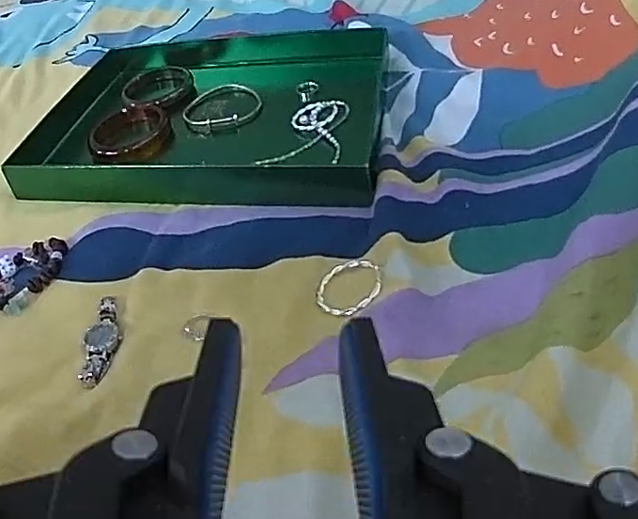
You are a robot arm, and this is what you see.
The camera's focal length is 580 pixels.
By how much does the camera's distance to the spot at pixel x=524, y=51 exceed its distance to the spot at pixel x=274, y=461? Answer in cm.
20.7
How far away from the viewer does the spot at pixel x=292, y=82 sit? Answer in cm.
51.6
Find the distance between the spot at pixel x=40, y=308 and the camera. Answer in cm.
34.7
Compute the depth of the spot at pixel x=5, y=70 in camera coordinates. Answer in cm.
65.9
